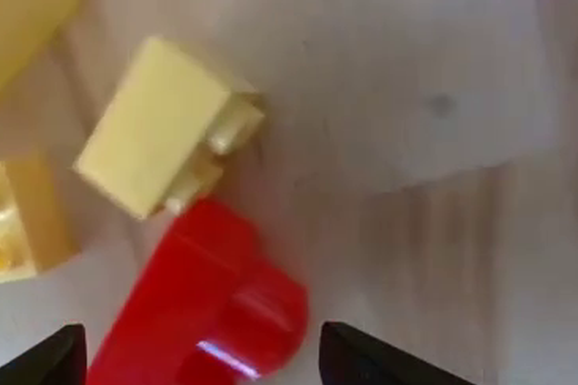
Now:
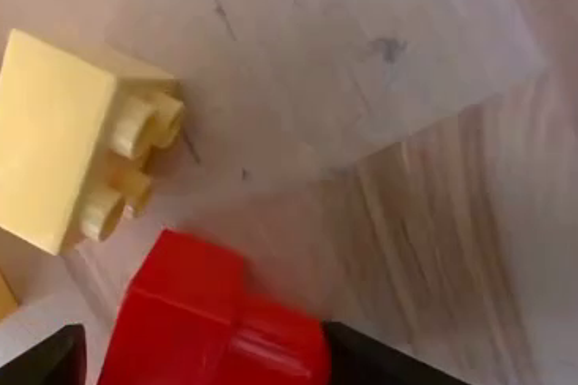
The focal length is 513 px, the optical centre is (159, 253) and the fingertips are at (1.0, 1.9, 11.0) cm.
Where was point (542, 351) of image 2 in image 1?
[510, 363]
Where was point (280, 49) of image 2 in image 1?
[353, 87]
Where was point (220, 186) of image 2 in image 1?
[275, 188]
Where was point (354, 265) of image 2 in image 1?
[371, 274]
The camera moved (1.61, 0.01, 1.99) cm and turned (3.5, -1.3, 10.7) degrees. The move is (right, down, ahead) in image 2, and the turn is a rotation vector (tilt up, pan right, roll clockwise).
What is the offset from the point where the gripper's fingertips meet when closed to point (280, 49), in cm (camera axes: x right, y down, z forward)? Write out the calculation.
In image 1: (353, 87)
Lens distortion: small
With the camera's turn undone = (353, 87) rotated by (-3.5, 1.3, -10.7) degrees = (331, 86)
Disparity in x = 331 − 280 = 51 px
Pixels from centre = 331 − 159 = 172 px
Depth = (focal length × move right − pixels from centre × move ahead) / disparity = (513 × 1.61 − 172 × 1.99) / 51 = (825.93 − 342.28) / 51 = 483.65 / 51 = 9.5 cm
Right of the camera = (x − centre x) × depth / focal length = (280 − 159) × 9.5 / 513 = 2.2 cm
Down from the camera = (y − centre y) × depth / focal length = (49 − 253) × 9.5 / 513 = -3.8 cm
From the fingertips = (right, down, depth) − fingertips = (2.2, -3.8, 9.5) − (1.0, 1.9, 11.0) = (1.2, -5.7, -1.5) cm
Would the fingertips close on that exact spot? no
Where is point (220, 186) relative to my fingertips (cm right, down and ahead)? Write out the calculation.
In image 1: (275, 188)
Lens distortion: small
With the camera's turn undone = (275, 188) rotated by (-3.5, 1.3, -10.7) degrees = (275, 198)
Disparity in x = 275 − 220 = 55 px
Pixels from centre = 275 − 159 = 116 px
Depth = (focal length × move right − pixels from centre × move ahead) / disparity = (513 × 1.61 − 116 × 1.99) / 55 = (825.93 − 230.84) / 55 = 595.09 / 55 = 10.8 cm
Right of the camera = (x − centre x) × depth / focal length = (220 − 159) × 10.8 / 513 = 1.3 cm
Down from the camera = (y − centre y) × depth / focal length = (186 − 253) × 10.8 / 513 = -1.4 cm
From the fingertips = (right, down, depth) − fingertips = (1.3, -1.4, 10.8) − (1.0, 1.9, 11.0) = (0.3, -3.3, -0.2) cm
Would the fingertips close on that exact spot? no
